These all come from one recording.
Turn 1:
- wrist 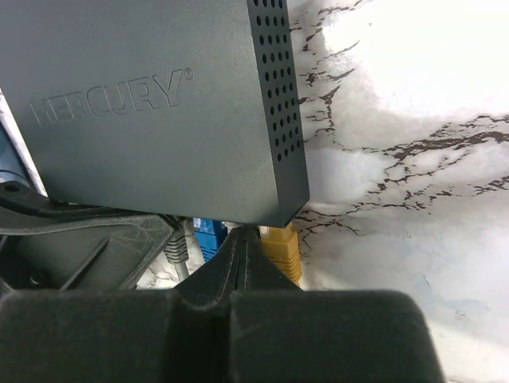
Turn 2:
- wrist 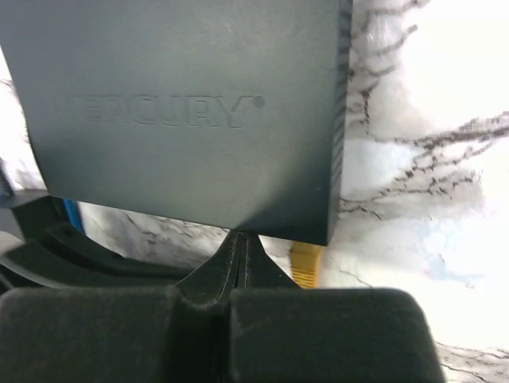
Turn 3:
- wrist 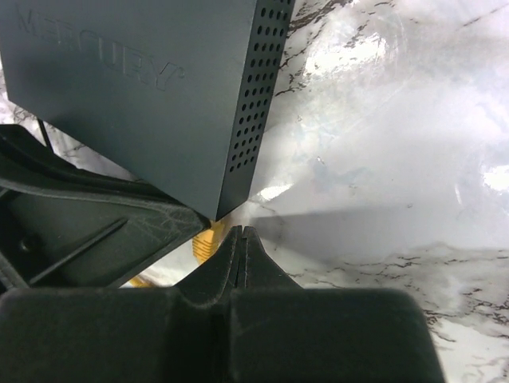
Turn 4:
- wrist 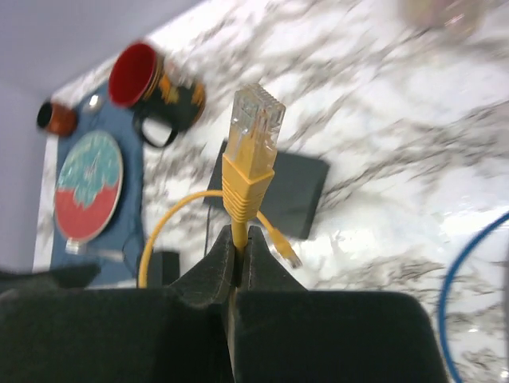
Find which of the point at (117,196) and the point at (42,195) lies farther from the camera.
point at (42,195)

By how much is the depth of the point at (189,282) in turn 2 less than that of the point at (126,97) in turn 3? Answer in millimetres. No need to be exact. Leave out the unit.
46

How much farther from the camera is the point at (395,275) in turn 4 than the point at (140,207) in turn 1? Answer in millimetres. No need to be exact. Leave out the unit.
187

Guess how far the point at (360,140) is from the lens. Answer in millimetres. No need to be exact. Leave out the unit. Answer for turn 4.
376

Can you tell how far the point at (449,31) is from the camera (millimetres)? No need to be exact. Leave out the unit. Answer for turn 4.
348

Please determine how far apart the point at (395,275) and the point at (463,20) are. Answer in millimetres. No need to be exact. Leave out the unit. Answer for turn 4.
285

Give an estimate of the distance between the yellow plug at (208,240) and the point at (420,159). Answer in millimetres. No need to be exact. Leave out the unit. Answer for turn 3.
97

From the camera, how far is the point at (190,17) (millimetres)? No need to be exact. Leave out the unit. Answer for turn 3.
102

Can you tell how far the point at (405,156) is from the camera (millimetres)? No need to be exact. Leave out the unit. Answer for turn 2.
117

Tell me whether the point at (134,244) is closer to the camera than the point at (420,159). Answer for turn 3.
no

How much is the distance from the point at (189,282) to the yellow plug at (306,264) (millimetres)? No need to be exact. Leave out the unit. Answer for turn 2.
72

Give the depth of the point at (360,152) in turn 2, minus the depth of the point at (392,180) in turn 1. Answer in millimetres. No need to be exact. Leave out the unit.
21

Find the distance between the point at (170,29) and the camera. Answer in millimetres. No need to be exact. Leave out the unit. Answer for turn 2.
110

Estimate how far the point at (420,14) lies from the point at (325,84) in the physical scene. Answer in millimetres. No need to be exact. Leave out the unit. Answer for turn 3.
34

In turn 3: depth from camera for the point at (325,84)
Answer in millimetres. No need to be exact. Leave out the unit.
112

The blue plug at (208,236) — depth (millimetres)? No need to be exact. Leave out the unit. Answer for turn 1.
140

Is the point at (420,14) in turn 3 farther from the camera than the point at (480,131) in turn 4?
no

